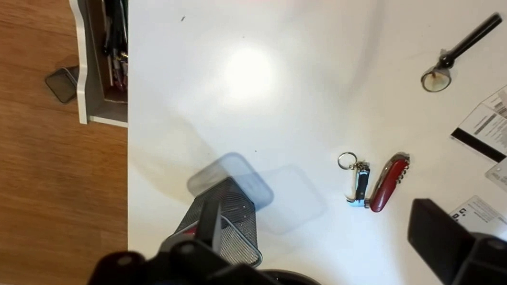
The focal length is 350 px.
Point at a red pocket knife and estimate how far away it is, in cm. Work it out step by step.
Position in the image: (397, 165)
Endpoints: (372, 210), (404, 153)
Size in pixels = √((404 - 372)² + (210 - 153)²) = 65 px
Real size ≈ 9.0 cm
Distance = focal length × real size / size in pixels = 350 × 9.0 / 65 = 48.5 cm
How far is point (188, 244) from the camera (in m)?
0.12
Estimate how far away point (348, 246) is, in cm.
55.9
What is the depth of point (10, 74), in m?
1.31
